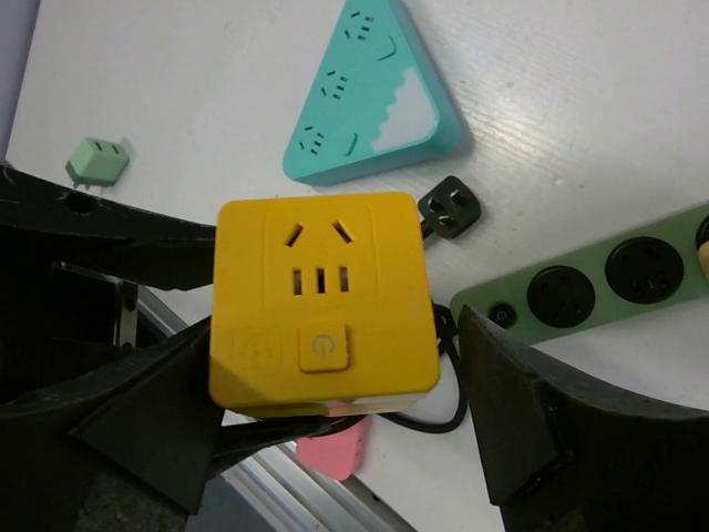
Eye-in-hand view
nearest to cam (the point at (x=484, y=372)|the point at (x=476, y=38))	the point at (x=484, y=372)
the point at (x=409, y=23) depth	0.297 meters
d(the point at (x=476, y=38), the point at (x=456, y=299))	0.179 meters
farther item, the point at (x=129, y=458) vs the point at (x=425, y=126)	the point at (x=425, y=126)
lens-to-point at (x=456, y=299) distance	0.283 meters
